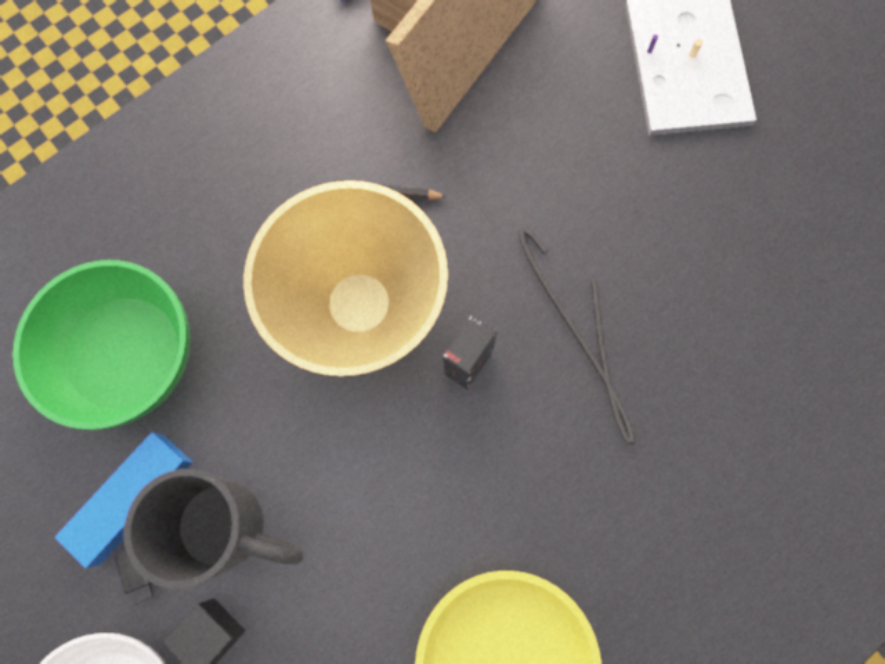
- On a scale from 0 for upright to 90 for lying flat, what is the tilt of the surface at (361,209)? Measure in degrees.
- Around 29 deg
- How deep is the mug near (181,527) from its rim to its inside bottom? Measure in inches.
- Around 2.7 inches
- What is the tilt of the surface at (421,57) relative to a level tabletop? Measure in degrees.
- Around 72 deg
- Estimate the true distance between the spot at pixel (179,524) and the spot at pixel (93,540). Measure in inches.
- Around 2.2 inches
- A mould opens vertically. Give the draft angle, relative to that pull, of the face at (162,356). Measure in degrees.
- Around 90 deg
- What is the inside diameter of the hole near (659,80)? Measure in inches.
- Around 0.4 inches
